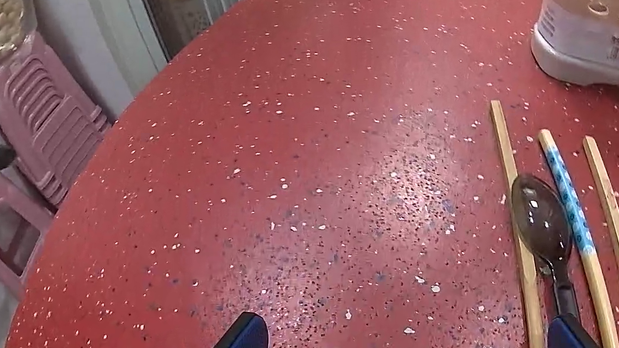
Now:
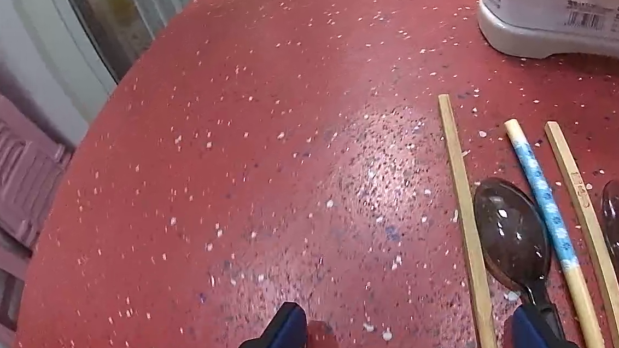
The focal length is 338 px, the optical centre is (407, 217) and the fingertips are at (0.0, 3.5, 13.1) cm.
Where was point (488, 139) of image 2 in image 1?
[533, 143]
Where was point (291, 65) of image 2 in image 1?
[361, 57]
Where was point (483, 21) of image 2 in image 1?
[536, 46]
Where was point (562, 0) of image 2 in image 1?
[607, 35]
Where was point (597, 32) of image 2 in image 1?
out of view
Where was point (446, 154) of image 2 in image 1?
[497, 149]
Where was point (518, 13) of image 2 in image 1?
[568, 43]
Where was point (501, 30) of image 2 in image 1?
[551, 56]
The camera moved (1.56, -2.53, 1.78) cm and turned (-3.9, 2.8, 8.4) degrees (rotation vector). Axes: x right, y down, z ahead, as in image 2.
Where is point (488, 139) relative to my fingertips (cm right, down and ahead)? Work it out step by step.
Same point in image 1: (533, 143)
Lens distortion: too large to triangulate
Depth ≈ 16.6 cm
Right of the camera ≈ 4.1 cm
Down from the camera ≈ -4.0 cm
Offset = (right, down, depth) - fingertips = (4.1, -4.0, 16.6) - (0.0, 3.5, 13.1) = (4.1, -7.5, 3.5) cm
Is that point where the fingertips would close? no
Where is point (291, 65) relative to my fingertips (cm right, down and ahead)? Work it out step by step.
Same point in image 1: (361, 57)
Lens distortion: too large to triangulate
Depth ≈ 21.3 cm
Right of the camera ≈ -8.2 cm
Down from the camera ≈ -10.9 cm
Offset = (right, down, depth) - fingertips = (-8.2, -10.9, 21.3) - (0.0, 3.5, 13.1) = (-8.2, -14.4, 8.2) cm
Is that point where the fingertips would close? no
